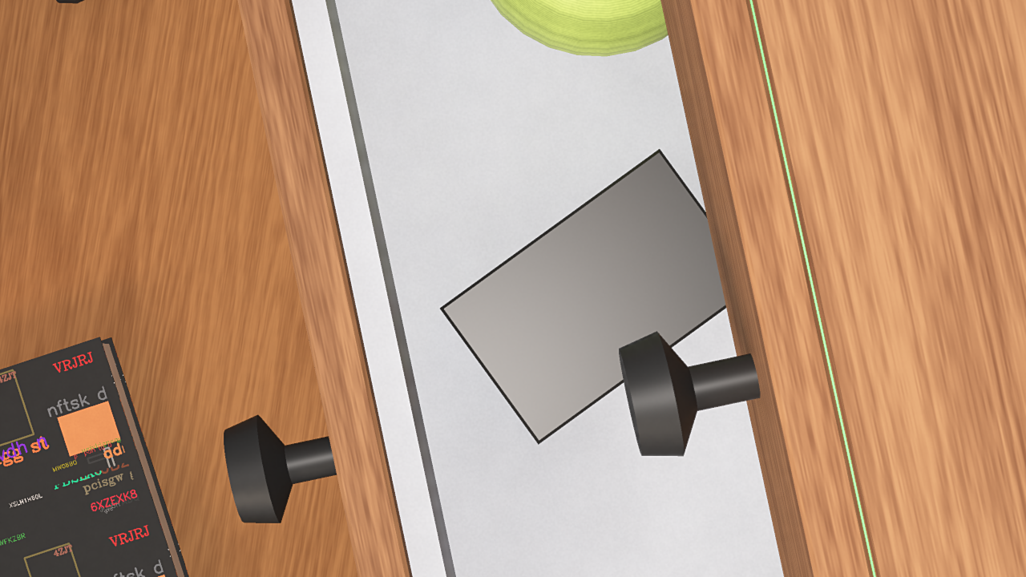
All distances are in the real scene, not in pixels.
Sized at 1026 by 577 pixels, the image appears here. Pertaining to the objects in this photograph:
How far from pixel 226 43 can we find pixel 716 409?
0.33 meters

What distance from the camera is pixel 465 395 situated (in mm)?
645

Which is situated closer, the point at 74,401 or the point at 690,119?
the point at 690,119

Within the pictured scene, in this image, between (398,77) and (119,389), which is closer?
(398,77)

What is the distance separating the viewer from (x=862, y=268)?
0.49 metres

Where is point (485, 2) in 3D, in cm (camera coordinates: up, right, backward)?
(7.6, -0.7, -64.8)

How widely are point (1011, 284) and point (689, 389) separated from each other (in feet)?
0.25

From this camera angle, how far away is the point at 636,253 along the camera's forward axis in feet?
2.02

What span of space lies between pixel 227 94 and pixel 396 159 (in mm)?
266

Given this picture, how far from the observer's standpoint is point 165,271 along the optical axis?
0.90 metres

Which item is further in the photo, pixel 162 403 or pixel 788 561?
pixel 162 403

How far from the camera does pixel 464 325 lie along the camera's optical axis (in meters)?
0.61

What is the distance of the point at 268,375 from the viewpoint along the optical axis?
897 millimetres

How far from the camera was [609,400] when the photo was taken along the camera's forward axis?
25.40 inches

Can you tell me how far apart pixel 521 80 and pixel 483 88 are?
0.034 ft

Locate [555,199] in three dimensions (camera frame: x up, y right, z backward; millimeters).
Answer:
(24, 11, -647)

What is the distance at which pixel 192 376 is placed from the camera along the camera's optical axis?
897mm

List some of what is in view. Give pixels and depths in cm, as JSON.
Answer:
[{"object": "box", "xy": [591, 296], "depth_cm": 61.5}]
